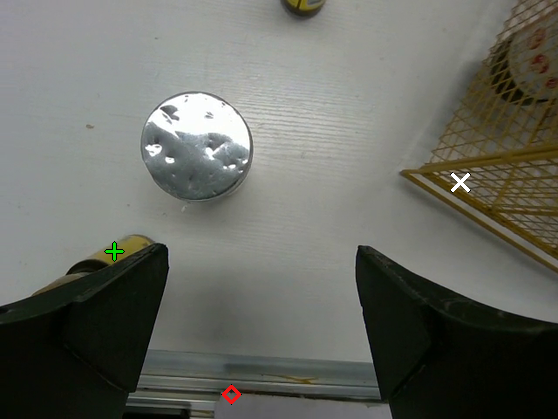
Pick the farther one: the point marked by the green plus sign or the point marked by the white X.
point marked by the white X

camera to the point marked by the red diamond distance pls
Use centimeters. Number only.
33.6

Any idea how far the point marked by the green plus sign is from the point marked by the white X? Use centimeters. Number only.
31.0

